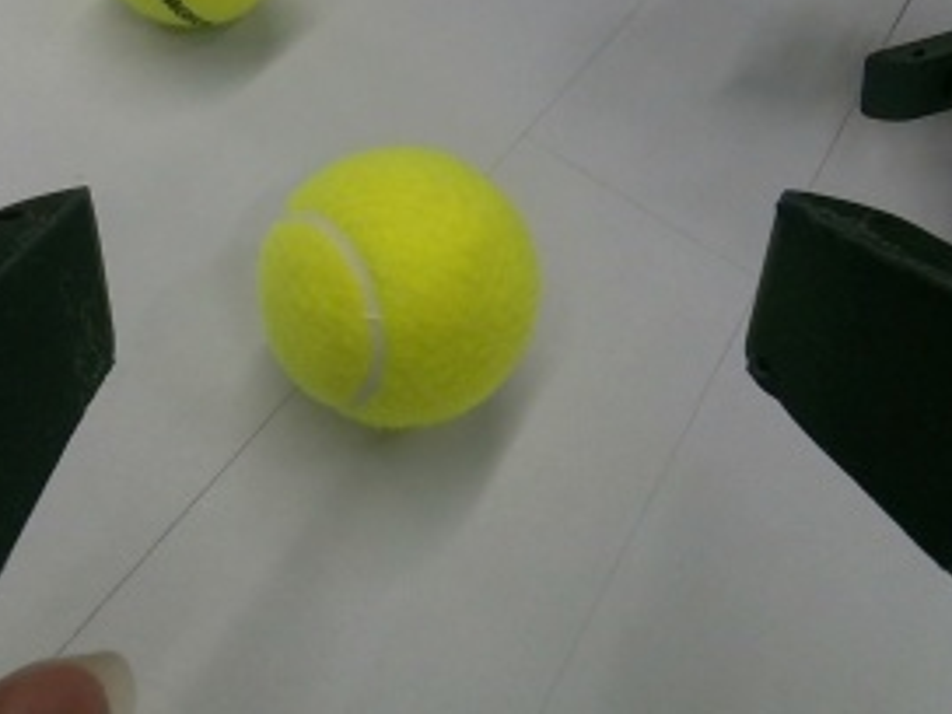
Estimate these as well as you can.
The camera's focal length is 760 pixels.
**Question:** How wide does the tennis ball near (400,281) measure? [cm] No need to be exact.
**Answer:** Around 6 cm across.

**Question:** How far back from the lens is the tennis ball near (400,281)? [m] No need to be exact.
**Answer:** I'd say 0.15 m.

